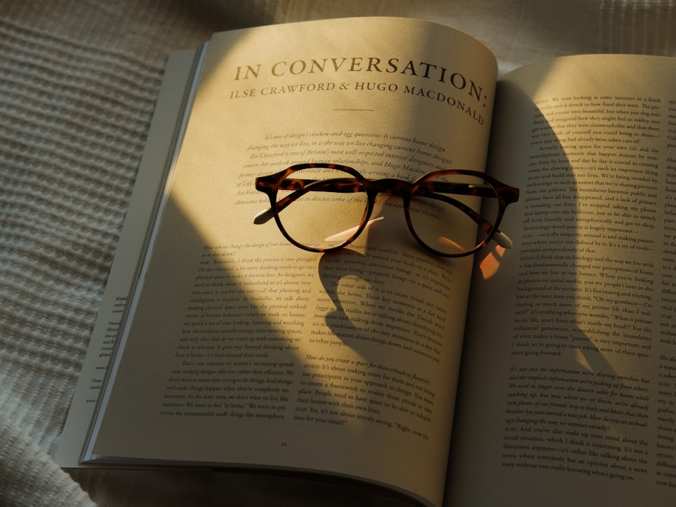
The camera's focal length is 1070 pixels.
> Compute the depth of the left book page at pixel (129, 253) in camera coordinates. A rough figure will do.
~62 cm.
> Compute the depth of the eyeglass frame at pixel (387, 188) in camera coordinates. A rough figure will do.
~56 cm.
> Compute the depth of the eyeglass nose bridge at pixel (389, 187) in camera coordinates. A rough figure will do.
~56 cm.
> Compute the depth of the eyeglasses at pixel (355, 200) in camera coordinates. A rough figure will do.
~57 cm.
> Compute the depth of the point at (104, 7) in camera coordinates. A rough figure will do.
~70 cm.
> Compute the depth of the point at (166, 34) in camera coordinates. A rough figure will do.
~70 cm.
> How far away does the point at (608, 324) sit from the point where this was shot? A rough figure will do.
~55 cm.
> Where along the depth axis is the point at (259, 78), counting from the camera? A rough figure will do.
~62 cm.
